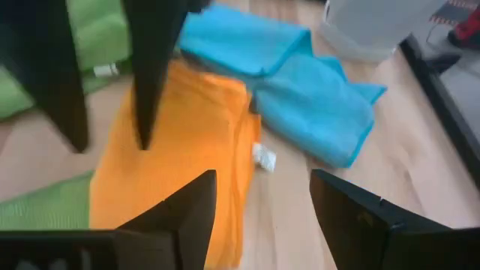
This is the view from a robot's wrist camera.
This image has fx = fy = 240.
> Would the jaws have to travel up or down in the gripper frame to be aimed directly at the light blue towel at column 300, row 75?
Up.
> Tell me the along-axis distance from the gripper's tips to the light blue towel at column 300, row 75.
18.8 cm.
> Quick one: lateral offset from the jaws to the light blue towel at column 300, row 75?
Right by 5.7 cm.
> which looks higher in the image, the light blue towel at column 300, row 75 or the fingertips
The light blue towel at column 300, row 75.
